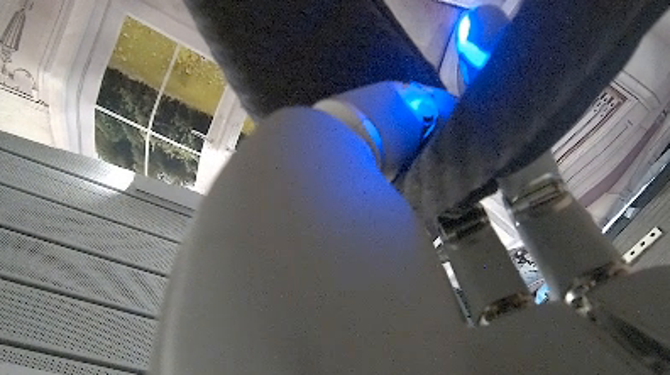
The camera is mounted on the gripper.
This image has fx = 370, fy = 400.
Question: I want to know how far point column 38, row 260 is from the camera. No need to be exact.
Answer: Around 123 cm

Question: Tell me the distance from the viewpoint to point column 73, row 205. No need to be exact.
Answer: Around 151 cm

Question: What distance is point column 104, row 22 from the camera at? No need to be exact.
Answer: Around 56 cm

Question: I need the actual distance from point column 73, row 205 to point column 154, row 245, not the on-screen one. No need to be exact.
Answer: Around 34 cm

